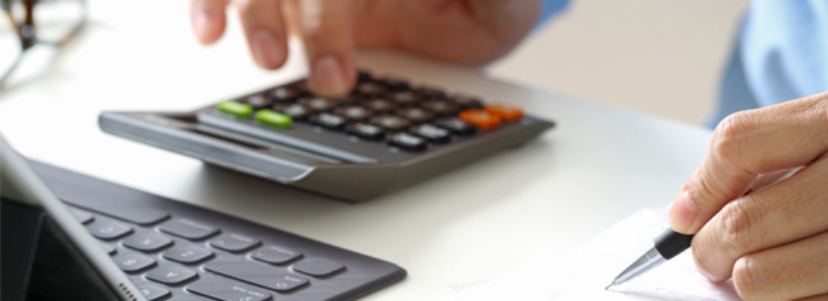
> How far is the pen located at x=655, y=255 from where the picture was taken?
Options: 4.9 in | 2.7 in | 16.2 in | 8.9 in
16.2 in
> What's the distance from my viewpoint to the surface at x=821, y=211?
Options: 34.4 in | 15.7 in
15.7 in
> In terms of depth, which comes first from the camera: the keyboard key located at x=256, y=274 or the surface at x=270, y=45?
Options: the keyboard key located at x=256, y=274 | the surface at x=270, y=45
the keyboard key located at x=256, y=274
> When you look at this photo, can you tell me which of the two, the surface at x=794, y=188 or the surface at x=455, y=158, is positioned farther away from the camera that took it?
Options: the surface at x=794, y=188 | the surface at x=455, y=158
the surface at x=455, y=158
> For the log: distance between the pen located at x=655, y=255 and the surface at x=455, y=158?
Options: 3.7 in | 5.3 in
5.3 in
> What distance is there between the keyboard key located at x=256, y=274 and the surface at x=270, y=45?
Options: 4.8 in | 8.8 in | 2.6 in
8.8 in
